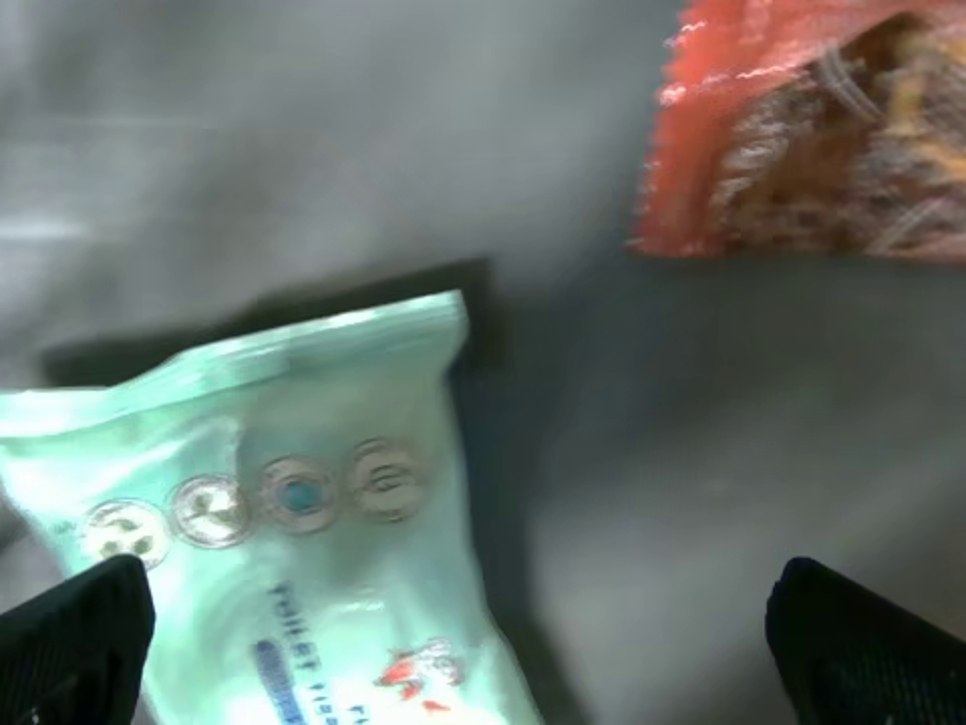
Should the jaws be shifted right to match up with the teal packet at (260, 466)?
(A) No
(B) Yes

(A) No

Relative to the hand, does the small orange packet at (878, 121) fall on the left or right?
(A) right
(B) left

(A) right

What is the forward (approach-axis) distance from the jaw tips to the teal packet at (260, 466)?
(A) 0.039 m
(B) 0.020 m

(B) 0.020 m

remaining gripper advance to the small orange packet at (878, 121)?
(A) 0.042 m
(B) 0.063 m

(A) 0.042 m

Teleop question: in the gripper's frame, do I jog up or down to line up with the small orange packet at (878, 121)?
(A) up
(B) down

(A) up

